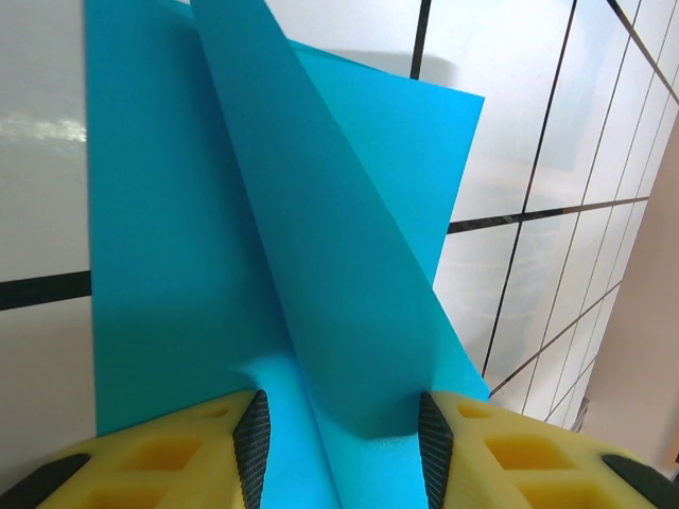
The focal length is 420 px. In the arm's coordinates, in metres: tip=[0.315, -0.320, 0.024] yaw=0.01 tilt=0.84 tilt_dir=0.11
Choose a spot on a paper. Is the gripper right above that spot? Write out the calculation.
Paper: at (318, 265)
Spot straight below the gripper: (343, 409)
Offset right in the image ≈ -0.006 m
Offset up in the image ≈ 0.036 m
Image right, in the arm's axes = (cos(yaw), sin(yaw)) = (cos(0.01), sin(0.01)) = (1.000, 0.010)
Image up, in the arm's axes = (-sin(yaw), cos(yaw)) = (-0.010, 1.000)
Move = offset right × image right + offset up × image up = -0.006 × (1.000, 0.010) + 0.036 × (-0.010, 1.000) = (-0.006, 0.036) m
New position = tip + move = (0.315, -0.320) + (-0.006, 0.036) = (0.309, -0.284) m
Distance to move = √((-0.006)² + 0.036²) = 0.036 m
Lined up (within 0.02 m)? 0.036 ≥ 0.02, so no
